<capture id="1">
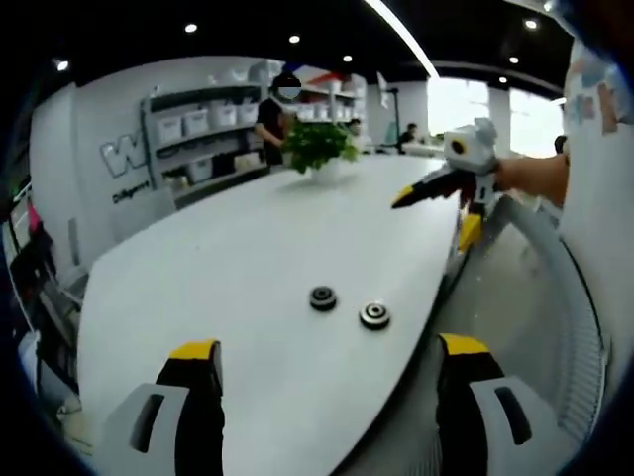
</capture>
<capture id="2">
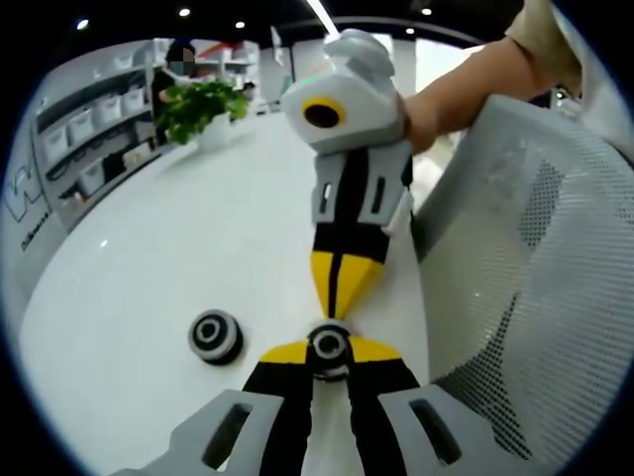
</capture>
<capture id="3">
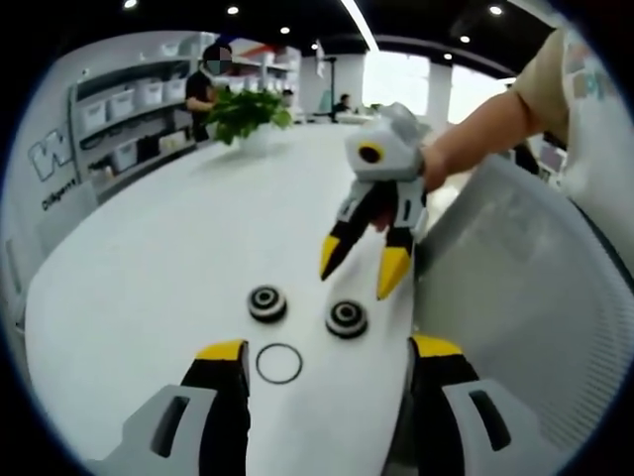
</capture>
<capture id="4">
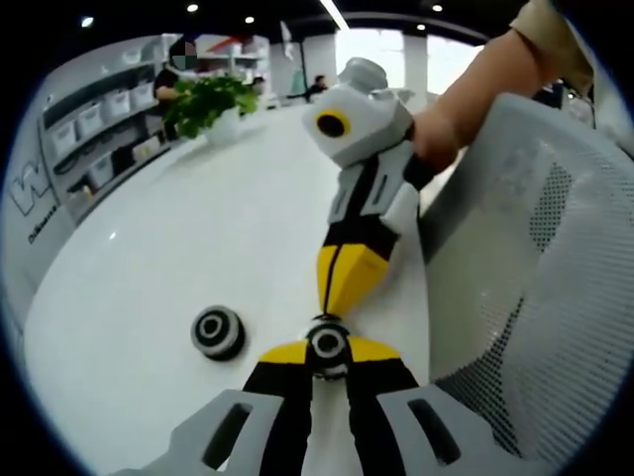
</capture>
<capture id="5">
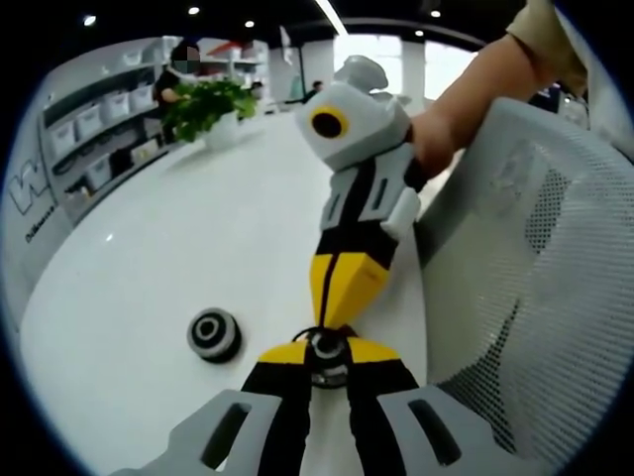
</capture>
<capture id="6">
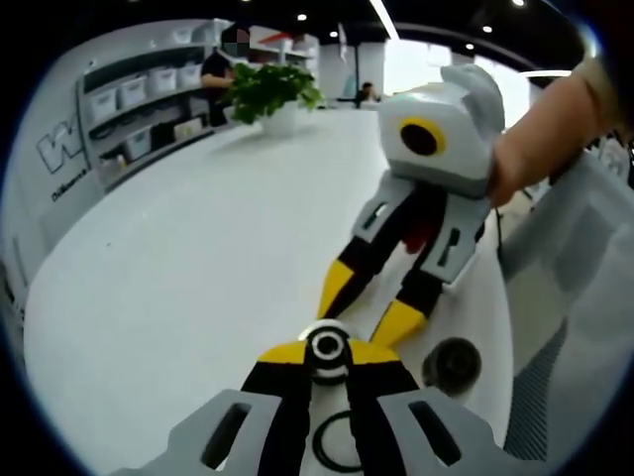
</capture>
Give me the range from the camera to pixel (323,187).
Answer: Maybe 0.33 m.
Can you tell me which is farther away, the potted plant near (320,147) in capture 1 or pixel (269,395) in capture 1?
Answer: That would be the potted plant near (320,147) in capture 1.
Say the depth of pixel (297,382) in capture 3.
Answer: Around 0.16 m.
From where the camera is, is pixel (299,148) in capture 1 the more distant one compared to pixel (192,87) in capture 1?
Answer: No.
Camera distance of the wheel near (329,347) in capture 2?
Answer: Roughly 0.12 m.
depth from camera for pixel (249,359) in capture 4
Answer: About 0.13 m.
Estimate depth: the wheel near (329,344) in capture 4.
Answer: Roughly 0.13 m from the viewpoint.
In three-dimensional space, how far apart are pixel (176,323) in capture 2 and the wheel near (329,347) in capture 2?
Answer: Around 0.14 m, point to point.
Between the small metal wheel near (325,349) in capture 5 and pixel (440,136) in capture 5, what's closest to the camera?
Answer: The small metal wheel near (325,349) in capture 5 is nearer.
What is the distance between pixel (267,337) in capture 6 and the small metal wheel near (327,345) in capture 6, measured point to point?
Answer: 0.05 m
